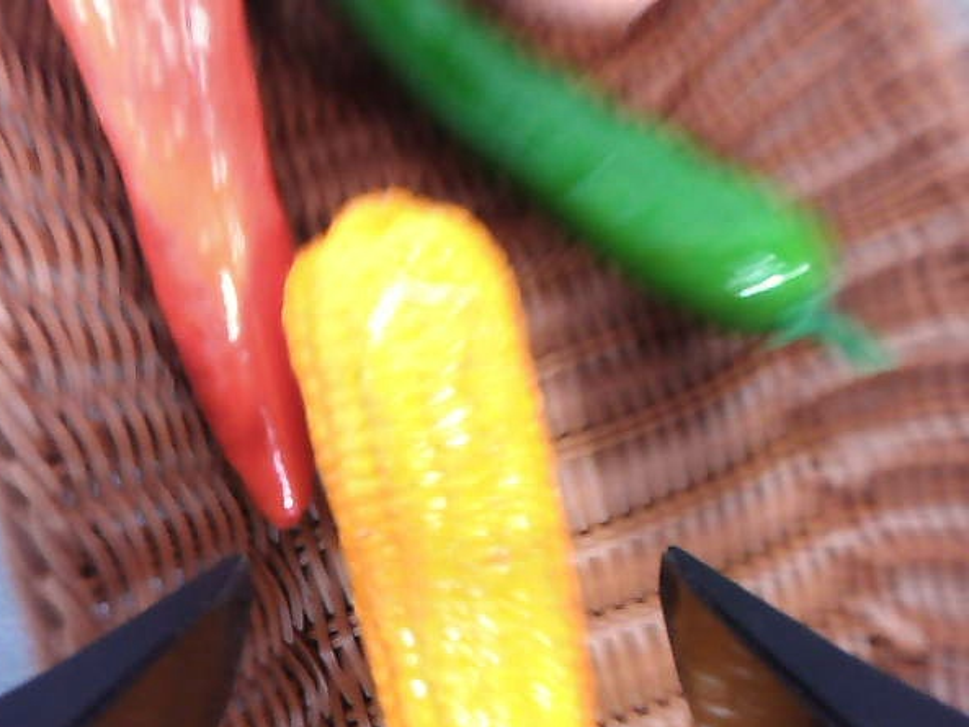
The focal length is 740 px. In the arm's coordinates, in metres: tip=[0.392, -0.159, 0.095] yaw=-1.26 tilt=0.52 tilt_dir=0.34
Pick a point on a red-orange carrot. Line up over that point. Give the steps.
Red-orange carrot: at (200, 213)
Going straight down, the gripper lands at: (465, 565)
Error right in the picture ≈ -0.056 m
Error up in the picture ≈ 0.072 m
Picture right, in the arm's axes = (cos(yaw), sin(yaw)) = (cos(-1.26), sin(-1.26)) = (0.306, -0.952)
Picture up, in the arm's axes = (-sin(yaw), cos(yaw)) = (0.952, 0.306)
Move = error right × picture right + error up × picture up = -0.056 × (0.306, -0.952) + 0.072 × (0.952, 0.306) = (0.051, 0.075) m
Target = tip + move = (0.392, -0.159) + (0.051, 0.075) = (0.443, -0.084) m
Length of the move = √(0.051² + 0.075²) = 0.091 m
Already lined up (within 0.02 m)? 0.091 ≥ 0.02, so no
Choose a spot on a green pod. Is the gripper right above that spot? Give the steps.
Green pod: at (628, 180)
Going straight down, the gripper lands at: (465, 565)
Error right in the picture ≈ 0.037 m
Error up in the picture ≈ 0.083 m
Picture right, in the arm's axes = (cos(yaw), sin(yaw)) = (cos(-1.26), sin(-1.26)) = (0.306, -0.952)
Picture up, in the arm's axes = (-sin(yaw), cos(yaw)) = (0.952, 0.306)
Move = error right × picture right + error up × picture up = 0.037 × (0.306, -0.952) + 0.083 × (0.952, 0.306) = (0.090, -0.010) m
Target = tip + move = (0.392, -0.159) + (0.090, -0.010) = (0.482, -0.169) m
Length of the move = √(0.090² + (-0.010)²) = 0.091 m
Lined up (within 0.02 m)? 0.091 ≥ 0.02, so no
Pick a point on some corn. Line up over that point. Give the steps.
Corn: at (438, 507)
Going straight down, the gripper lands at: (465, 565)
Error right in the picture ≈ -0.004 m
Error up in the picture ≈ 0.011 m
Picture right, in the arm's axes = (cos(yaw), sin(yaw)) = (cos(-1.26), sin(-1.26)) = (0.306, -0.952)
Picture up, in the arm's axes = (-sin(yaw), cos(yaw)) = (0.952, 0.306)
Move = error right × picture right + error up × picture up = -0.004 × (0.306, -0.952) + 0.011 × (0.952, 0.306) = (0.009, 0.007) m
Target = tip + move = (0.392, -0.159) + (0.009, 0.007) = (0.401, -0.152) m
Length of the move = √(0.009² + 0.007²) = 0.011 m
Already lined up (within 0.02 m)? 0.011 < 0.02, so yes
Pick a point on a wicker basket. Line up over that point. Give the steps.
Wicker basket: at (708, 489)
Going straight down, the gripper lands at: (465, 565)
Error right in the picture ≈ 0.061 m
Error up in the picture ≈ 0.015 m
Picture right, in the arm's axes = (cos(yaw), sin(yaw)) = (cos(-1.26), sin(-1.26)) = (0.306, -0.952)
Picture up, in the arm's axes = (-sin(yaw), cos(yaw)) = (0.952, 0.306)
Move = error right × picture right + error up × picture up = 0.061 × (0.306, -0.952) + 0.015 × (0.952, 0.306) = (0.033, -0.053) m
Target = tip + move = (0.392, -0.159) + (0.033, -0.053) = (0.425, -0.212) m
Length of the move = √(0.033² + (-0.053)²) = 0.062 m
Already lined up (within 0.02 m)? 0.062 ≥ 0.02, so no
